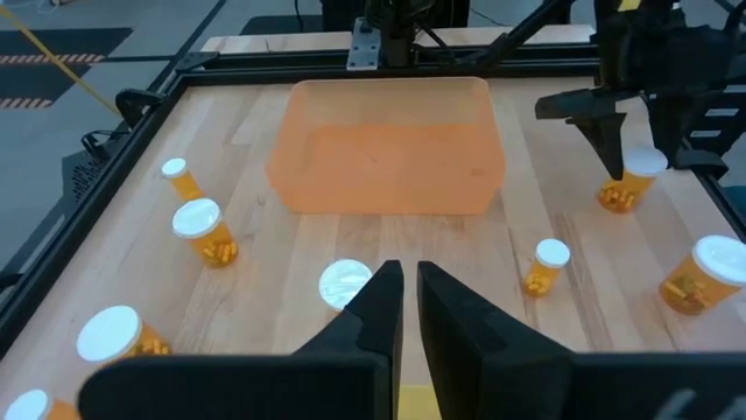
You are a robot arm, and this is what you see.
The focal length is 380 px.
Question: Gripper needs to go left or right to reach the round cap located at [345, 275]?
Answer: left

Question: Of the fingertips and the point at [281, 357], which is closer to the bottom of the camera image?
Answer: the point at [281, 357]

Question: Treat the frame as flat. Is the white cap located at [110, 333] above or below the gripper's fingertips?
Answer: below

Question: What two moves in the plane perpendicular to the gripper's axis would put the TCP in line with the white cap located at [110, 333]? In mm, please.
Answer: left 217 millimetres / down 130 millimetres

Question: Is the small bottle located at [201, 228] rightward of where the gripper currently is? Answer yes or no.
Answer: no

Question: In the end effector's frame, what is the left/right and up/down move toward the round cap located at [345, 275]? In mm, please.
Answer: left 36 millimetres / down 98 millimetres

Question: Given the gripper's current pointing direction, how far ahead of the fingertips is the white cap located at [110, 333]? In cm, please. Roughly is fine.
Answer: roughly 14 centimetres

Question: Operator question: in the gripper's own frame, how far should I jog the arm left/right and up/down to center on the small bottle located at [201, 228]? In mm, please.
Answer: left 175 millimetres / down 77 millimetres

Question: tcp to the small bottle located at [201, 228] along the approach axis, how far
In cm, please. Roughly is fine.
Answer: roughly 23 centimetres

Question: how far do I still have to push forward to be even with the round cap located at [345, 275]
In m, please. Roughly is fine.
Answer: roughly 0.18 metres

